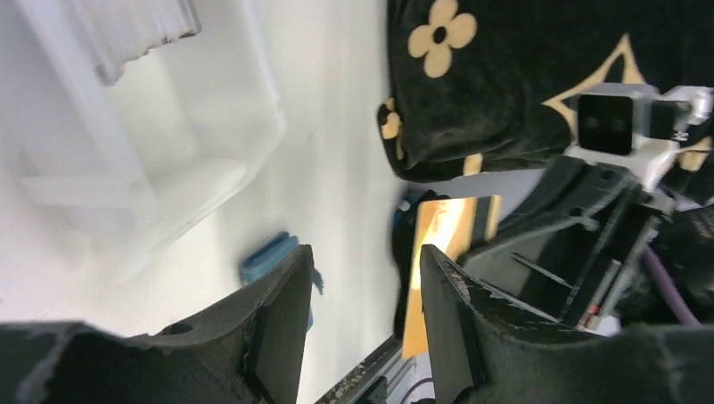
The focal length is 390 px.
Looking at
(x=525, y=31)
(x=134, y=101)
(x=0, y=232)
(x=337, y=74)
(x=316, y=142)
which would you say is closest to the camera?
(x=0, y=232)

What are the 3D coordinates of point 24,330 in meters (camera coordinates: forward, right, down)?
(0.035, -0.029, 0.011)

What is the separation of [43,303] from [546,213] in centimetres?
27.6

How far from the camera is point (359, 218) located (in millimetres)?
558

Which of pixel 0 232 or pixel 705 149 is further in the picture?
pixel 705 149

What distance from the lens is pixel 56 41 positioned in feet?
0.458

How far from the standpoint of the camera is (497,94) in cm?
55.5

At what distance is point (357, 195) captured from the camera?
54.8 cm

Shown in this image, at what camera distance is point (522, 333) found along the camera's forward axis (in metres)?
0.065

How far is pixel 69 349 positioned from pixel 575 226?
0.799 ft

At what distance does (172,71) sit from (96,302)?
6.01 inches

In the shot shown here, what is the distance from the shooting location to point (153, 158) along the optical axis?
25.6 cm

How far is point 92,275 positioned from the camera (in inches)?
8.77

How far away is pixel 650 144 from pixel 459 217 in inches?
5.82

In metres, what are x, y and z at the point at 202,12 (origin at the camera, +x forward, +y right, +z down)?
(0.228, -0.090, -0.111)

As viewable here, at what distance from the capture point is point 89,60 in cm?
14.9

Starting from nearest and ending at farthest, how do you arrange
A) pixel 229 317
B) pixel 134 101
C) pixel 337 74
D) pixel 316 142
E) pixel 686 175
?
pixel 229 317, pixel 134 101, pixel 316 142, pixel 337 74, pixel 686 175

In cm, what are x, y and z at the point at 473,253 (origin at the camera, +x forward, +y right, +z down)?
(19.8, 6.1, 2.7)

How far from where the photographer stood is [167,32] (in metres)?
0.178

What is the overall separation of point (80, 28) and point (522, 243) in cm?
22.4

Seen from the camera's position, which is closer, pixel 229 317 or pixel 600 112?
pixel 229 317

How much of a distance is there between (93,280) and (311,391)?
29.8 cm
